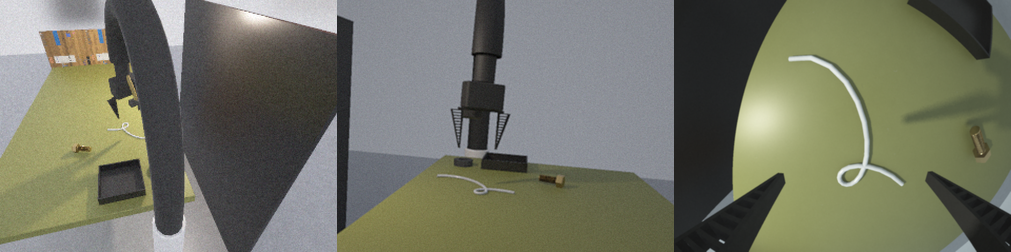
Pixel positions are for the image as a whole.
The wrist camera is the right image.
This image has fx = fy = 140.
What's the distance from my viewpoint to the point at <697, 176> in centimeters? Return JSON. Answer: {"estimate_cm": 37.2}
What's the z-distance of the bolt near <980, 146> from the camera in centimeters? Return JSON. Answer: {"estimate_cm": 14.1}
Where along the depth axis is the point at <787, 192>, counting from the camera in centimeters? Return JSON. Answer: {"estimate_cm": 19.6}
From the camera, how far is the point at <947, 160> in centimeters? Return JSON. Answer: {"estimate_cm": 17.2}
If you measured from the camera, would the point at <751, 125> or the point at <940, 59> be closer? Return JSON. Answer: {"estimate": "point at <940, 59>"}
Please tell me the depth of the point at <936, 28> as seen from the camera. (Unit: centimeters) Return JSON. Answer: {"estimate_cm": 12.7}
Distance between the point at <787, 192> and the point at <936, 28> please
(Unit: centimeters) Return JSON. Answer: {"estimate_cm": 32.9}
what is distance of the point at <988, 151> to the camera
(Unit: centimeters) Return JSON. Answer: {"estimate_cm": 13.5}
